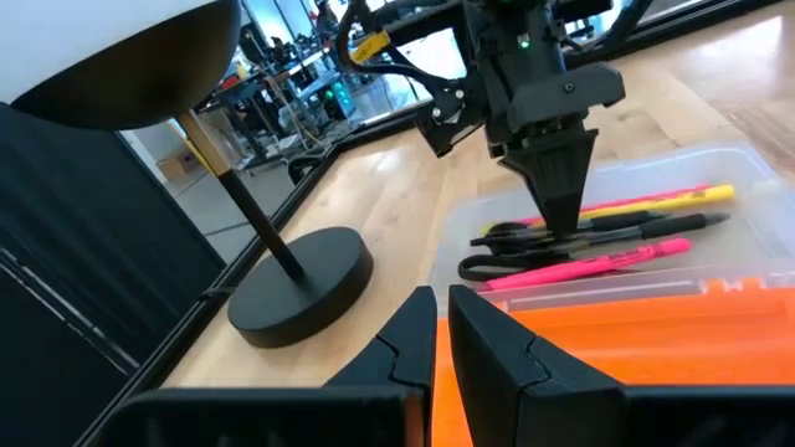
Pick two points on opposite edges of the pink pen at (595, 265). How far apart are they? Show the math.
Actual size ≈ 13.6 cm
Edge pixels: (483, 290), (690, 244)
Size in pixels = sqrt((690 - 483)^2 + (290 - 244)^2) = 212 px
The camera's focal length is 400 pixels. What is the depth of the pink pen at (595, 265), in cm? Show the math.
Depth = focal length * actual size / size in pixels = 400 * 13.6 / 212 = 25.7 cm
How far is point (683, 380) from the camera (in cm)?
19.7
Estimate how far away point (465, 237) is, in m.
0.354
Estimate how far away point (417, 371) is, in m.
0.063
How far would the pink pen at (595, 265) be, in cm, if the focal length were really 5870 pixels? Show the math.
Depth = focal length * actual size / size in pixels = 5870 * 13.6 / 212 = 376.6 cm
